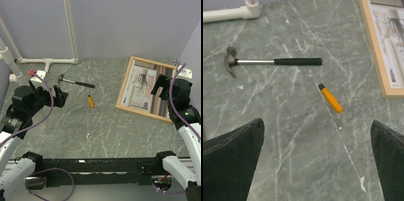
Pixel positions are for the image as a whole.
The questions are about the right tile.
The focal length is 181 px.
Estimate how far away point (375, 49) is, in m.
0.546
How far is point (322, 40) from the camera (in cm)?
54.3
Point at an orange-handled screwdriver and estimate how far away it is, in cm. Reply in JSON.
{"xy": [330, 97], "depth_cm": 45.3}
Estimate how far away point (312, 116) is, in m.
0.440
